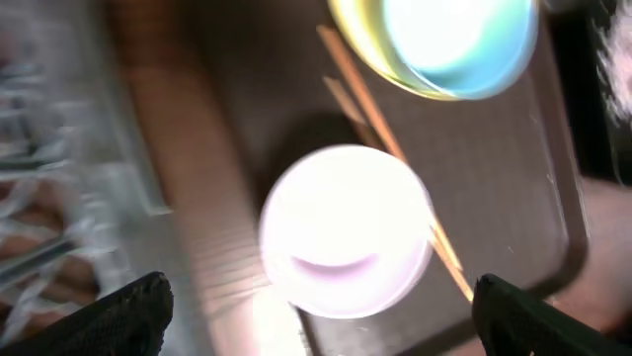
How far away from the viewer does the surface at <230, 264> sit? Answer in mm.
250 mm.
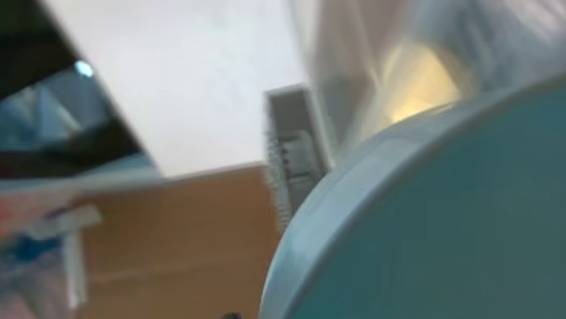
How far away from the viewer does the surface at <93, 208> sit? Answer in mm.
1229 mm.
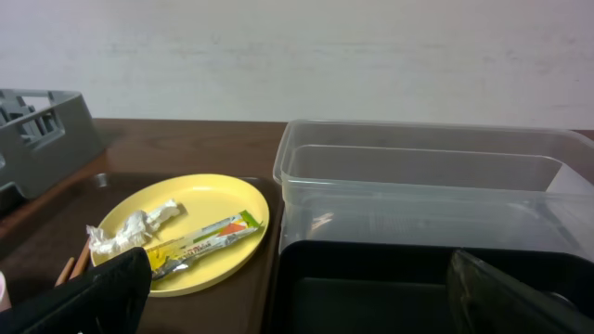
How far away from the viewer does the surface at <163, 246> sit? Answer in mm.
298 mm.
